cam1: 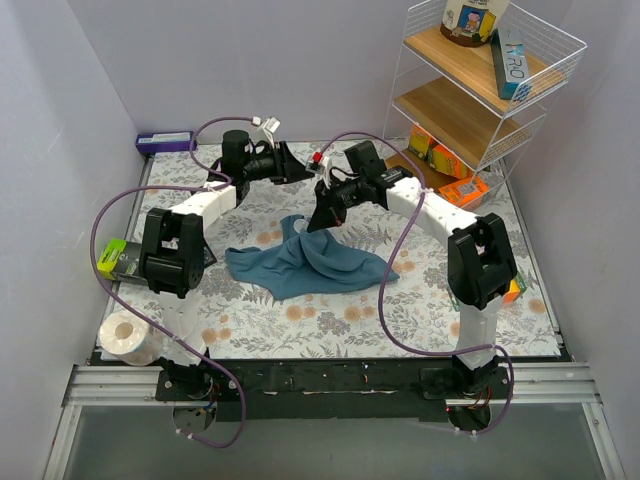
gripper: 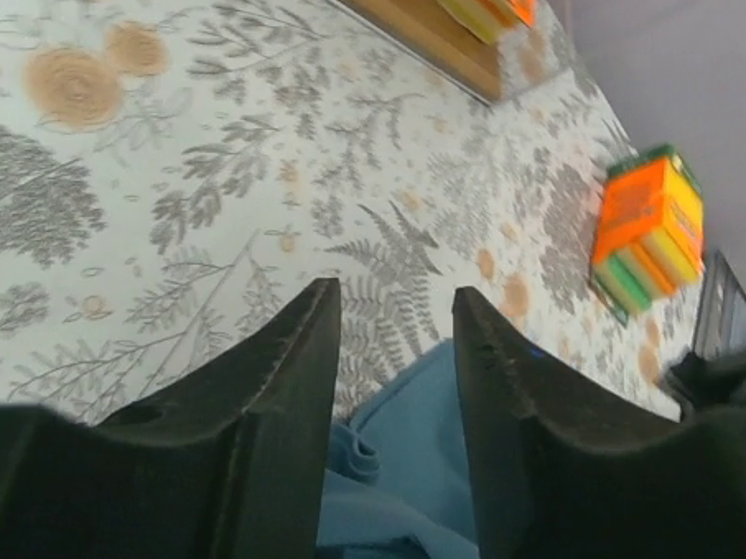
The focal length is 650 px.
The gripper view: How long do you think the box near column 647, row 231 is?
15.5 cm

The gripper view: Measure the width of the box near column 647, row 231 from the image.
9.9 cm

